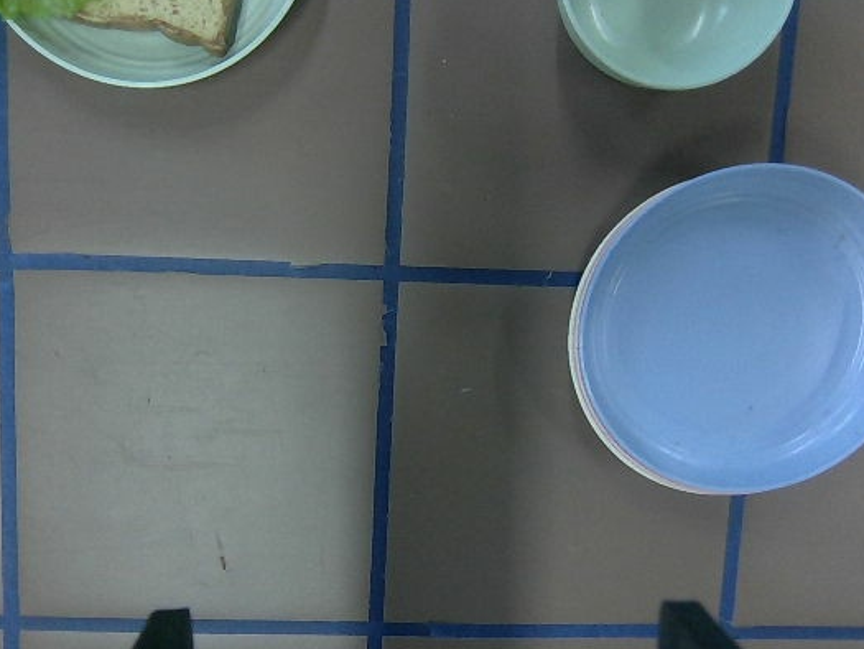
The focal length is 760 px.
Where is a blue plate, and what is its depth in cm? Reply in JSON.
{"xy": [728, 345], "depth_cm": 49.3}
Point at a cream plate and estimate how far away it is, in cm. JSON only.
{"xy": [132, 58], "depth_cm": 45.5}
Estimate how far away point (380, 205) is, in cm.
48.1
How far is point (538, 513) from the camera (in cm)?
51.2
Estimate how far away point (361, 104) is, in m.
0.472
